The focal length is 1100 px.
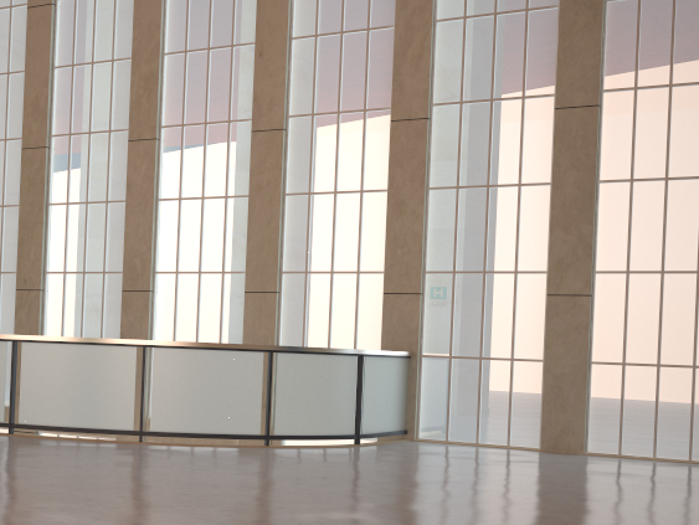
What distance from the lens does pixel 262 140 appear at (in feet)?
78.8

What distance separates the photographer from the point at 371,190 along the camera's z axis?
23.0 meters

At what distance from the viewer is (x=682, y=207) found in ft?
67.0

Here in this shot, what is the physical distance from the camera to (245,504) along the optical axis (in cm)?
1155

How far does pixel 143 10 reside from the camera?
25.7 m

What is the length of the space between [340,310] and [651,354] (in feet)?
20.5

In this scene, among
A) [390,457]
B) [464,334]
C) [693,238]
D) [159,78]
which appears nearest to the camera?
[390,457]

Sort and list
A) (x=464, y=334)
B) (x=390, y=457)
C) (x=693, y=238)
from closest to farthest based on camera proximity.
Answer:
(x=390, y=457), (x=693, y=238), (x=464, y=334)

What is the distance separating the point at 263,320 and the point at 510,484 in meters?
9.79

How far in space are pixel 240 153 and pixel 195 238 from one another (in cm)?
216

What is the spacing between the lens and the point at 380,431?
20824 mm

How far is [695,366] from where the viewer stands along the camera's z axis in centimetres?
2001

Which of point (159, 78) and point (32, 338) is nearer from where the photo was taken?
point (32, 338)

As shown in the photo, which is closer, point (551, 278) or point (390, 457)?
point (390, 457)

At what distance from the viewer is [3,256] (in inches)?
1067

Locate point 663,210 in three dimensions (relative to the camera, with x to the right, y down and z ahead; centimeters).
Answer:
(560, -90, 2054)

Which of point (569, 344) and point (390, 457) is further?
point (569, 344)

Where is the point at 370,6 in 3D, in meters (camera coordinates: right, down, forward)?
(0.40, -5.25, 23.38)

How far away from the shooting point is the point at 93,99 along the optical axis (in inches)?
1035

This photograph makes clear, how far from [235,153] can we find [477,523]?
14780 millimetres

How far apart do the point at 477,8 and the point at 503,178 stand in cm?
343

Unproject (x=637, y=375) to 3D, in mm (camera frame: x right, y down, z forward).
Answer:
(5200, 2072, 20435)

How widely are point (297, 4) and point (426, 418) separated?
9300 mm
